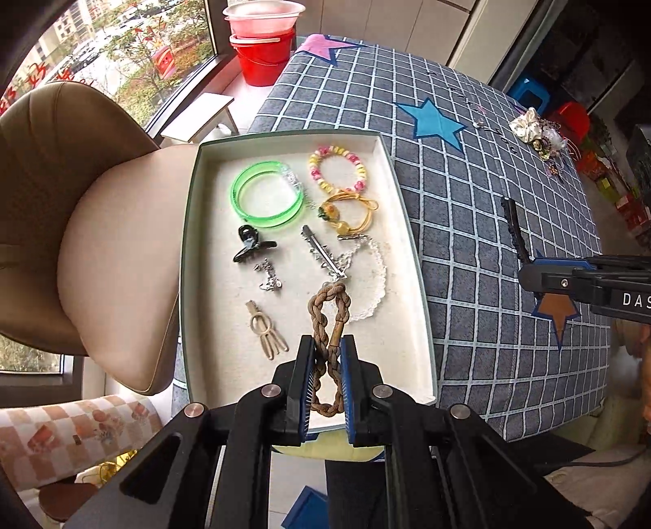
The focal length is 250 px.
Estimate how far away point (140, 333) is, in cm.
31.2
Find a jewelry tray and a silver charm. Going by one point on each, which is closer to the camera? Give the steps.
Jewelry tray: at (227, 362), depth ≈ 20.8 cm
Silver charm: at (320, 252), depth ≈ 23.4 cm
Compare the depths: 20.8 < 23.4
Closer to the camera: jewelry tray
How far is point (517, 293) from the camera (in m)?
0.259
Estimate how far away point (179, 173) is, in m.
0.391
